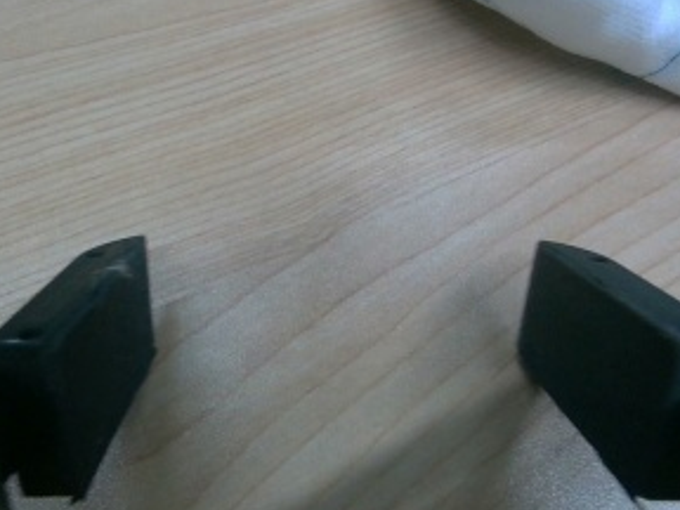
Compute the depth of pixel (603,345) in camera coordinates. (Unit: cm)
Approx. 7.5cm.
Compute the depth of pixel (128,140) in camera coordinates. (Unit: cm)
Approx. 12.2cm.
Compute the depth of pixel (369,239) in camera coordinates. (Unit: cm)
Approx. 11.5cm.
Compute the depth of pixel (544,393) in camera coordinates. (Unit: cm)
Approx. 10.2cm.
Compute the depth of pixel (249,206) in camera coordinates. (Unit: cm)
Approx. 11.6cm.
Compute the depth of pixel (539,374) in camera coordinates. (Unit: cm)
Approx. 9.8cm.
